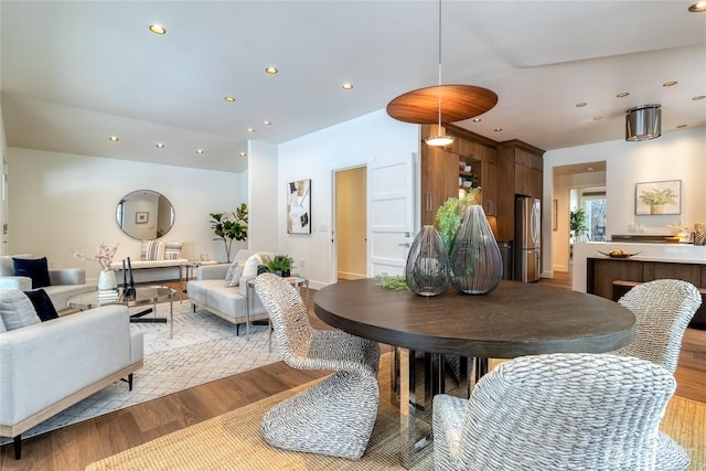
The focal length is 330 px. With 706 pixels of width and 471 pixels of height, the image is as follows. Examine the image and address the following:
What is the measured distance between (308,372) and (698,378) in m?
2.89

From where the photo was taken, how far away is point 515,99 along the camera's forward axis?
4008mm

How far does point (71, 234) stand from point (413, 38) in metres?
6.81

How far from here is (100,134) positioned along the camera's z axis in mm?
5473

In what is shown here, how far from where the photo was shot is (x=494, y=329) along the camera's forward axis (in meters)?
1.08

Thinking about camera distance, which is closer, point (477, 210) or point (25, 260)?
point (477, 210)

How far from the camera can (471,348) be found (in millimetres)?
989

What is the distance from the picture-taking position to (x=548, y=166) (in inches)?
273

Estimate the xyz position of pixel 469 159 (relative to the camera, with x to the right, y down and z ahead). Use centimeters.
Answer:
(197, -129, 558)

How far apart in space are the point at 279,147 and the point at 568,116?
4.79m

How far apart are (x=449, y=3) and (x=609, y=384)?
253cm

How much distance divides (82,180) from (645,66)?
8511 millimetres

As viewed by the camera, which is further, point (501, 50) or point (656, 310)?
point (501, 50)

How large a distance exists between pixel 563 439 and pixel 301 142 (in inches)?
229

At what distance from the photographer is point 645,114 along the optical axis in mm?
4207

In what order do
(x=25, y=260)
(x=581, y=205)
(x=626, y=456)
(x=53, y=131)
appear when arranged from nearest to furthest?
1. (x=626, y=456)
2. (x=25, y=260)
3. (x=53, y=131)
4. (x=581, y=205)

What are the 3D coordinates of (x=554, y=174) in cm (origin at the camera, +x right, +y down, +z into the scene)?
(456, -137, 747)

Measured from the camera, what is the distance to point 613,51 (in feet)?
8.94

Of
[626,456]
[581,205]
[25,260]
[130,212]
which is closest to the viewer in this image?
[626,456]

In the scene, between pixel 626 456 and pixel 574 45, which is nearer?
pixel 626 456

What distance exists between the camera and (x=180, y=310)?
4289 millimetres

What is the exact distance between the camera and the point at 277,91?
153 inches

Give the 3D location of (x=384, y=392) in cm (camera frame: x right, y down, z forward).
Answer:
(21, 104, 219)
